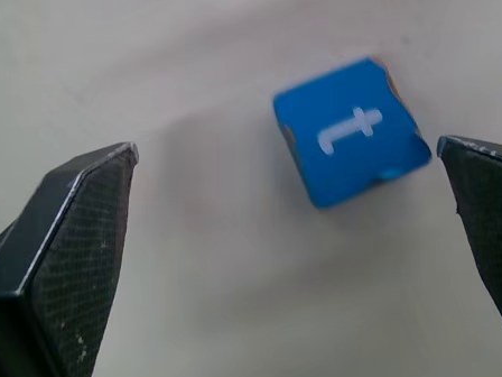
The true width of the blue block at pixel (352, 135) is 3 cm.
